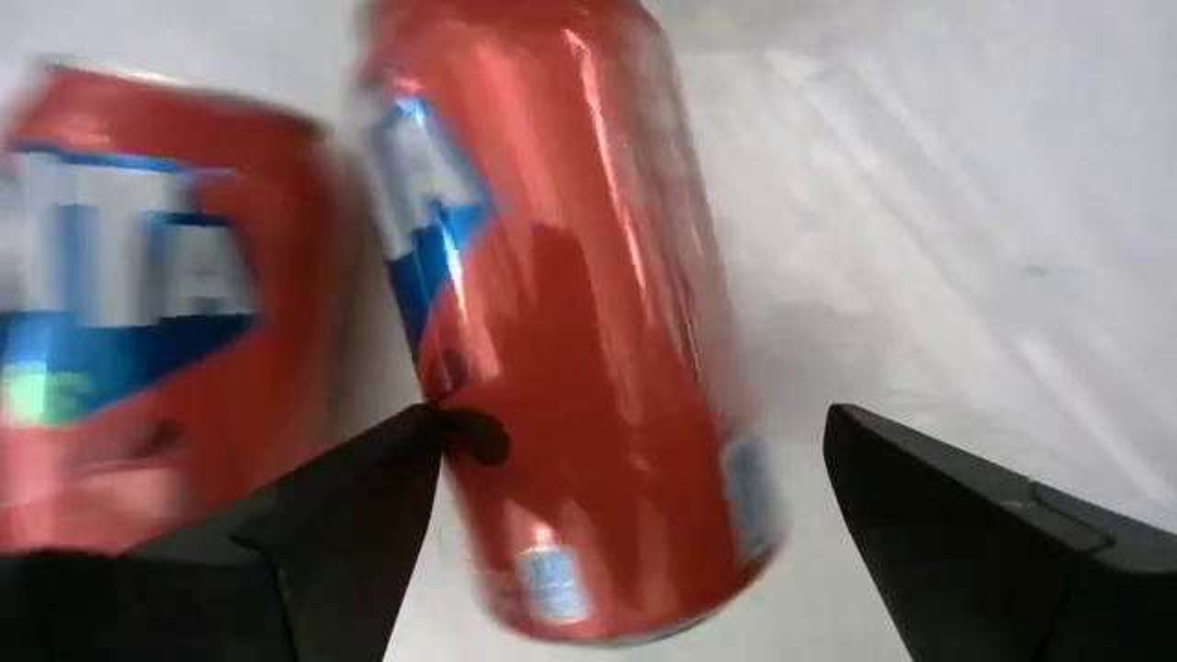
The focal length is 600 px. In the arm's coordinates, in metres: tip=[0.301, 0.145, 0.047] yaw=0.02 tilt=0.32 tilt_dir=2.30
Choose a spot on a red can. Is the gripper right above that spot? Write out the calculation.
Red can: pixel (554, 256)
Going straight down, the gripper lands at: (646, 427)
Gap right in the image ≈ -0.011 m
Gap up in the image ≈ 0.031 m
Image right, in the arm's axes = (cos(yaw), sin(yaw)) = (cos(0.02), sin(0.02)) = (1.000, 0.020)
Image up, in the arm's axes = (-sin(yaw), cos(yaw)) = (-0.020, 1.000)
Move = gap right × image right + gap up × image up = -0.011 × (1.000, 0.020) + 0.031 × (-0.020, 1.000) = (-0.012, 0.031) m
Goal = tip + move = (0.301, 0.145) + (-0.012, 0.031) = (0.289, 0.176) m
Distance to move = √((-0.012)² + 0.031²) = 0.033 m
Lined up (within 0.02 m)? 0.033 ≥ 0.02, so no
